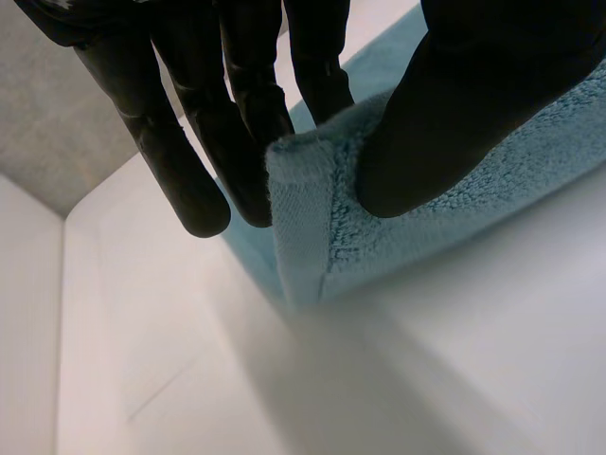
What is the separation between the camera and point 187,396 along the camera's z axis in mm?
310

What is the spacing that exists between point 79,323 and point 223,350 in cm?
22.5

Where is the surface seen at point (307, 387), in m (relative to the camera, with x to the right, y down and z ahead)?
(0.002, 0.114, 0.269)

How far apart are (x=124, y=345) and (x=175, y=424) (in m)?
0.119

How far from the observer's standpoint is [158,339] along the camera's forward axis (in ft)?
1.185

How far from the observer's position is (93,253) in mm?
517

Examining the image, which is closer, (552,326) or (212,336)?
(552,326)

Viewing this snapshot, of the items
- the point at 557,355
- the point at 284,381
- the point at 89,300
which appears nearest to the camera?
the point at 557,355

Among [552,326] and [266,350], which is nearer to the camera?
[552,326]

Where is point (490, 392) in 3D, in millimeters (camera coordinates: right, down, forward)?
(111, 97, 219)

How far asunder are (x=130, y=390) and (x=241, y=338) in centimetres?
12.4

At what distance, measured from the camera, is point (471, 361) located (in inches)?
9.17

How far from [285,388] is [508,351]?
154mm

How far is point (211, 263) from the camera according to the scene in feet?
1.282

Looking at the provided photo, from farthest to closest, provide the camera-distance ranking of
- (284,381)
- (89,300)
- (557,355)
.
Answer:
(89,300), (284,381), (557,355)

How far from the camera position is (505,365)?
224 mm

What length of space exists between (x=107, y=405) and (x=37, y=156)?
48.4 centimetres

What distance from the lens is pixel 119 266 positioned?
0.470 metres

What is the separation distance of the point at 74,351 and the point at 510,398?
1.388 feet

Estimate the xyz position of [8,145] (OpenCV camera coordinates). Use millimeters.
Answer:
(-482, -139, 600)

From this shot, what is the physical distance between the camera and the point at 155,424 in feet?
1.011

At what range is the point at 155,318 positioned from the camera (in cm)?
38.1

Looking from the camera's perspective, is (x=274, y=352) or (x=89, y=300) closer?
(x=274, y=352)
